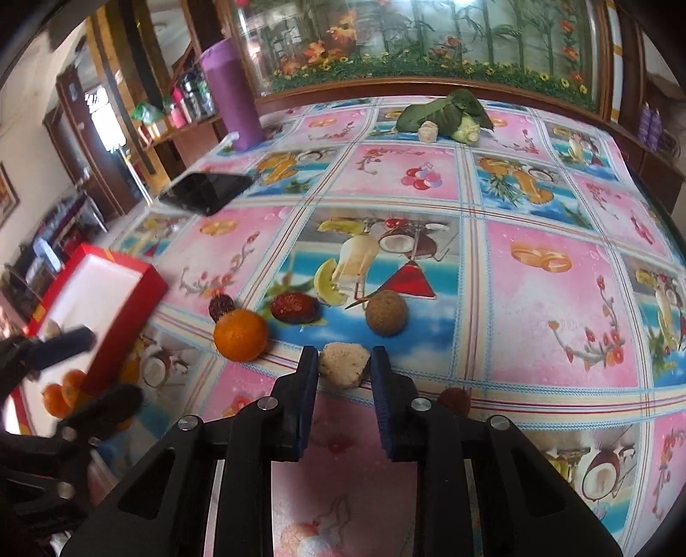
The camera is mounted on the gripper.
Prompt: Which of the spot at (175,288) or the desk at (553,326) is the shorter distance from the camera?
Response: desk at (553,326)

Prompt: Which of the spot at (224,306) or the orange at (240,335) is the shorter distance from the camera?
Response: orange at (240,335)

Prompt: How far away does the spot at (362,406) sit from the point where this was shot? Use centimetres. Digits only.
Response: 11.6

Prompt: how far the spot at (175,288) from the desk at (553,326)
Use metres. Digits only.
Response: 0.283

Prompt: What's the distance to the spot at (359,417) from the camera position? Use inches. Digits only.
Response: 4.5

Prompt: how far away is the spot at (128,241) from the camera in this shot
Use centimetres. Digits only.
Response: 27.9

